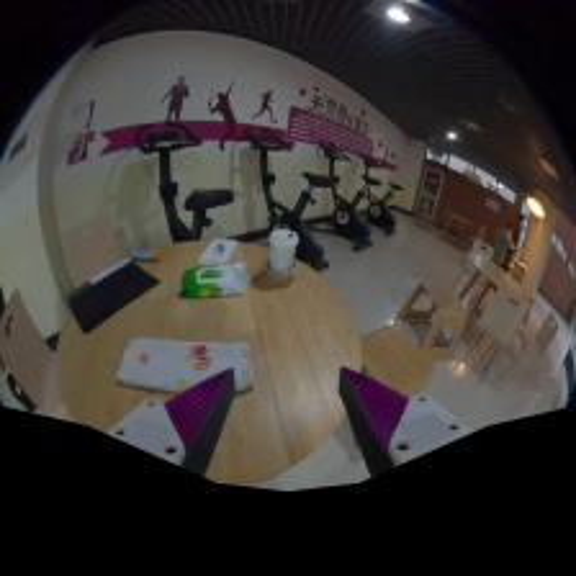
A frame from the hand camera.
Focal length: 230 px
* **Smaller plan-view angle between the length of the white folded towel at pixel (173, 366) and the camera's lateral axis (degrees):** 9°
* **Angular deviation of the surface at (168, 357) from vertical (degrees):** 89°
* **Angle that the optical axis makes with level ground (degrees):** 35°
